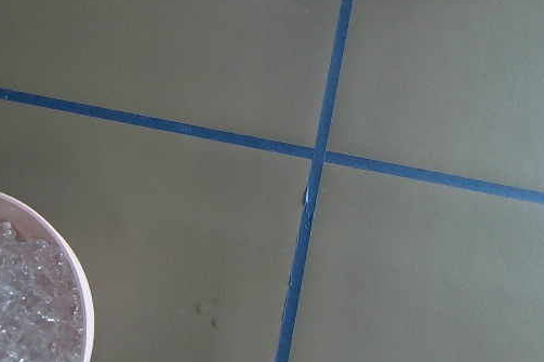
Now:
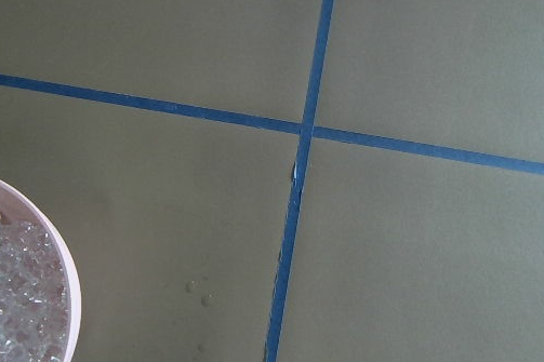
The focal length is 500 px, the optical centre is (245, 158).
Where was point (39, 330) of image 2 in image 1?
[51, 348]
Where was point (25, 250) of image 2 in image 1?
[39, 268]
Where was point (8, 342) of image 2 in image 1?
[21, 360]
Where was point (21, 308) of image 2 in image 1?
[34, 326]
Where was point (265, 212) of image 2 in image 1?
[276, 235]
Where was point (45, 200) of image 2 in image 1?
[59, 218]
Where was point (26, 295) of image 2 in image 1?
[40, 314]
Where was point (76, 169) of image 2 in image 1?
[90, 187]
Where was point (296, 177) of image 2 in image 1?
[308, 202]
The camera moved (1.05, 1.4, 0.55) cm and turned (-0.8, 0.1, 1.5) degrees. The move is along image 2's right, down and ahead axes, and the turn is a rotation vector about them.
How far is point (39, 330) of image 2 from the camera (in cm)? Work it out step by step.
Match in image 1: (51, 348)
Lens distortion: small
With the camera's turn undone = (51, 348) rotated by (0.8, -0.1, -1.5) degrees = (56, 345)
Disparity in x = 56 − 39 = 17 px
Pixels from centre = 56 − 245 = -189 px
Depth = (focal length × move right − pixels from centre × move ahead) ÷ disparity = (500 × 1.05 − (-189) × 0.55) ÷ 17 = (525 − (-103.95)) ÷ 17 = 628.95 ÷ 17 = 37.0 cm
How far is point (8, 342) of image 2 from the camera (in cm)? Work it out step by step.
Match in image 1: (21, 360)
Lens distortion: small
With the camera's turn undone = (21, 360) rotated by (0.8, -0.1, -1.5) degrees = (26, 358)
Disparity in x = 26 − 8 = 18 px
Pixels from centre = 26 − 245 = -219 px
Depth = (focal length × move right − pixels from centre × move ahead) ÷ disparity = (500 × 1.05 − (-219) × 0.55) ÷ 18 = (525 − (-120.45)) ÷ 18 = 645.45 ÷ 18 = 35.9 cm
